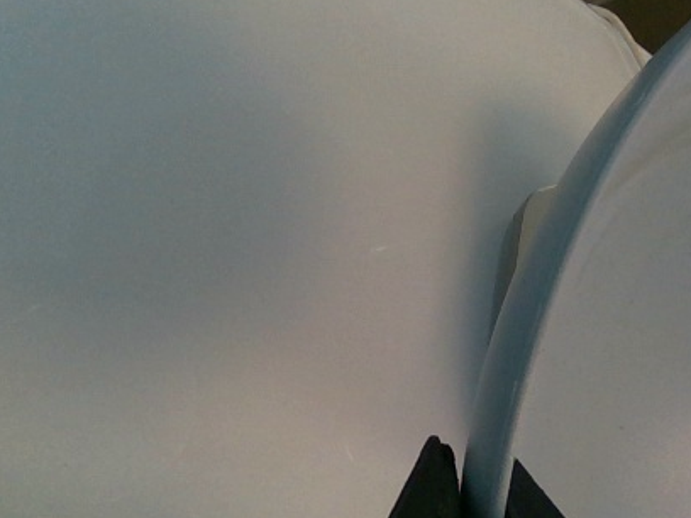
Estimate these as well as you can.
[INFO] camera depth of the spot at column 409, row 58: 0.52 metres
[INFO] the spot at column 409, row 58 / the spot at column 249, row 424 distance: 0.30 metres
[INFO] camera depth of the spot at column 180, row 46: 0.42 metres
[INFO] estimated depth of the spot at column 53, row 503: 0.33 metres
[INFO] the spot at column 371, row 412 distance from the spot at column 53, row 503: 0.20 metres
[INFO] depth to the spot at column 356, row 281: 0.46 metres
